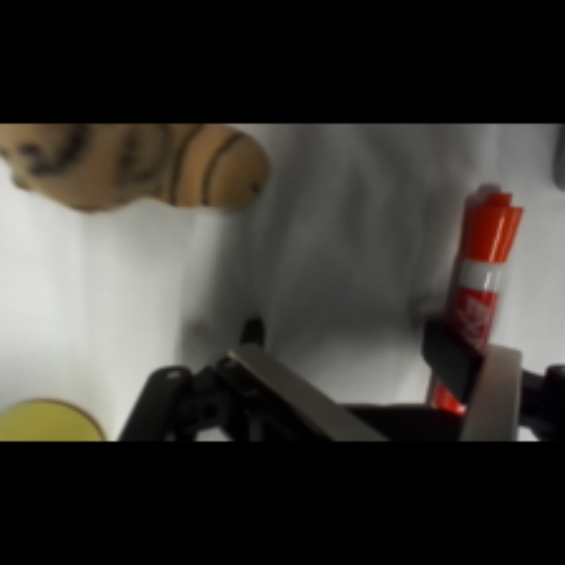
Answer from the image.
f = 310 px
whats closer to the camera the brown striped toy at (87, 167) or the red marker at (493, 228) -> Looks like the brown striped toy.
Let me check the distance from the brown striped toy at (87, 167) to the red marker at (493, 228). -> 0.145 metres
